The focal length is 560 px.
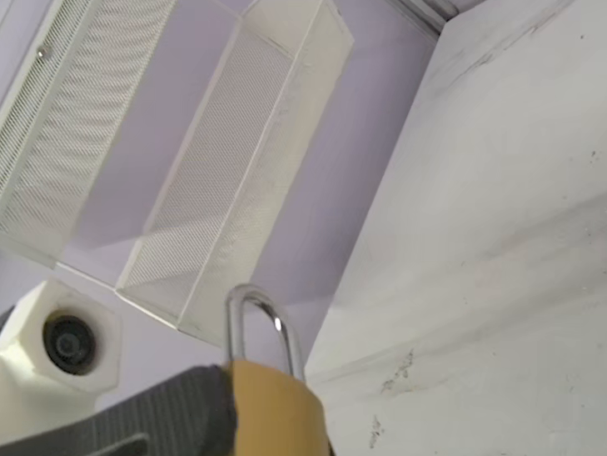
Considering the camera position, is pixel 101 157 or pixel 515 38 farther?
pixel 515 38

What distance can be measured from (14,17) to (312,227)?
381 mm

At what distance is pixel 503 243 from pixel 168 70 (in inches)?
15.36

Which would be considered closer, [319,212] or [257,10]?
[257,10]

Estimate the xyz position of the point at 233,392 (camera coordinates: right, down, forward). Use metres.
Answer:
(-0.012, 0.026, 0.093)

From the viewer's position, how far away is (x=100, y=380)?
6.84 inches

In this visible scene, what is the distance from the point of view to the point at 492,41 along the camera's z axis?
632 mm

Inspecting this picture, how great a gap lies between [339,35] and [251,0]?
0.164m

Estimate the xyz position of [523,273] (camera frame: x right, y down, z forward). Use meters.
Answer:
(0.166, 0.034, 0.434)

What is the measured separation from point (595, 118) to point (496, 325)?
0.164m

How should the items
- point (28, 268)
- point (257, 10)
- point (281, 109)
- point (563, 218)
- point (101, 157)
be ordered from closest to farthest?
point (563, 218) → point (101, 157) → point (281, 109) → point (28, 268) → point (257, 10)

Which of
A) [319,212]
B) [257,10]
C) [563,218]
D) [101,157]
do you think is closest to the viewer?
[563,218]

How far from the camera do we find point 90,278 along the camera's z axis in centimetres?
57.9

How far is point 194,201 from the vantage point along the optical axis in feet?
2.030

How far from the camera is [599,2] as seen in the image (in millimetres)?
510

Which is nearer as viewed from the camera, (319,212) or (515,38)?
(515,38)

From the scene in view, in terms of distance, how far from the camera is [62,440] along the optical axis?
104 mm

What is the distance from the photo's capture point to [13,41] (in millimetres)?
567

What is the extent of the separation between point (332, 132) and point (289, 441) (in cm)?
64.3

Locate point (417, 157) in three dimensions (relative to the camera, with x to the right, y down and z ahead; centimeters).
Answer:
(12.7, -7.1, 65.2)

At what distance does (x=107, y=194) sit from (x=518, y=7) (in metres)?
0.467

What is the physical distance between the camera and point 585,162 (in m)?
0.435

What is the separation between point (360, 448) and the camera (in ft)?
1.630
